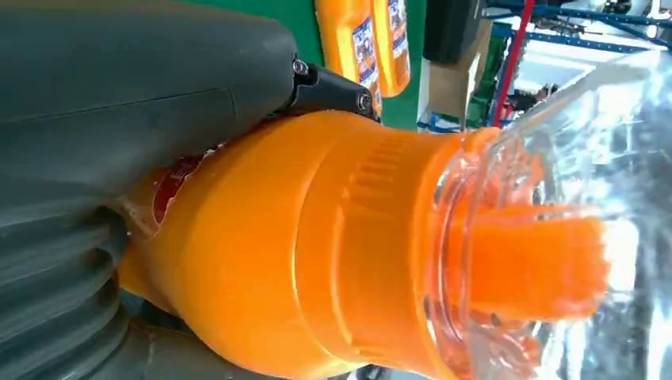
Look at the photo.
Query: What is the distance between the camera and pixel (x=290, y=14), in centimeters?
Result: Roughly 39.0 cm.
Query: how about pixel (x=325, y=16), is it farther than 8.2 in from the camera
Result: Yep.
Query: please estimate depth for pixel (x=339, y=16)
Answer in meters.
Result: 0.424 m or so.
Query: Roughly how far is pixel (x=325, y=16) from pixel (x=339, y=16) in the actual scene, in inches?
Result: Close to 0.7 in.
